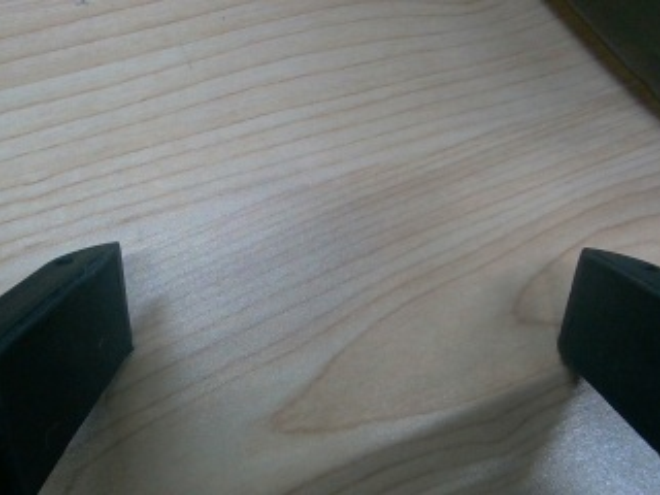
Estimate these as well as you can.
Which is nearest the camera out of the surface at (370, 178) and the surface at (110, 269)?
surface at (110, 269)

